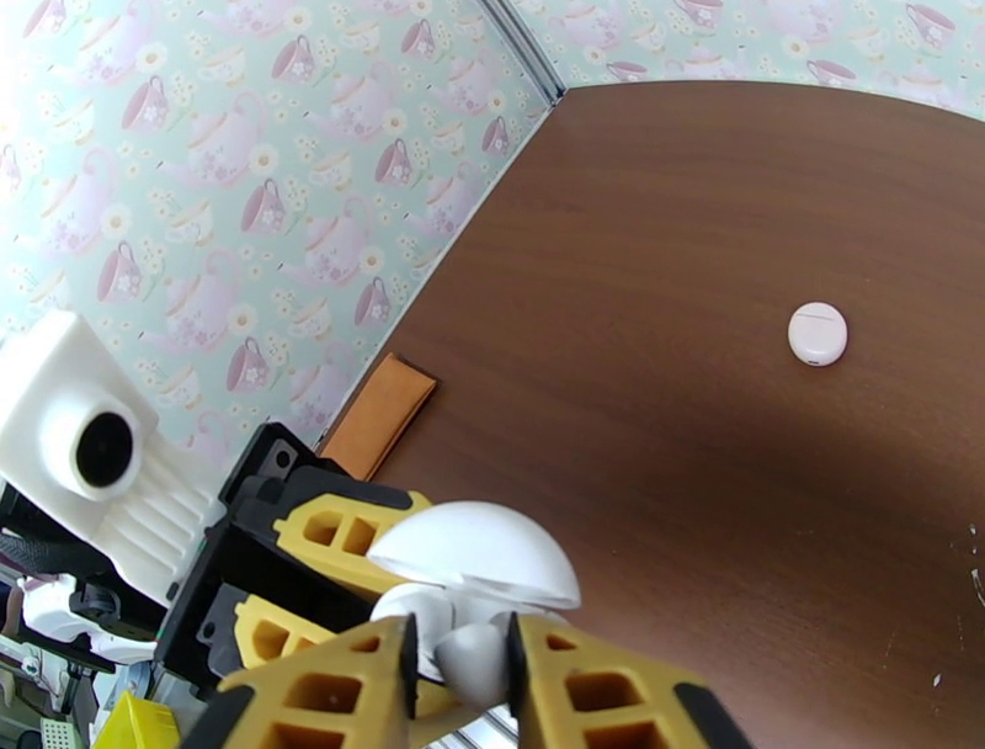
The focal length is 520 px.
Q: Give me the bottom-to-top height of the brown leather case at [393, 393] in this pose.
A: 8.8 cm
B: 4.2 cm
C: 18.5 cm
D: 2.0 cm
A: D
